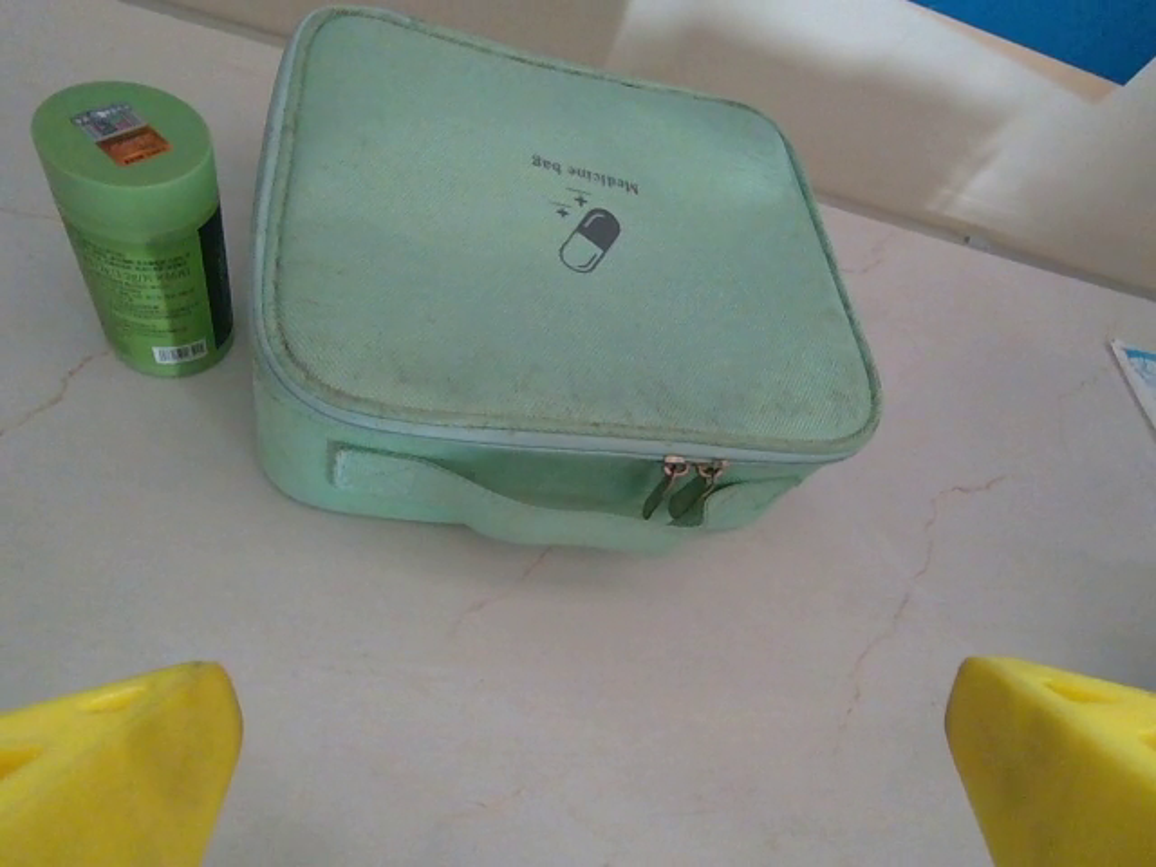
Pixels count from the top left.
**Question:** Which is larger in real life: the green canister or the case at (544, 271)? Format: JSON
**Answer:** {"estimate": "case"}

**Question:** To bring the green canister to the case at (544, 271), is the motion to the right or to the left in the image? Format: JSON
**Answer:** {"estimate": "right"}

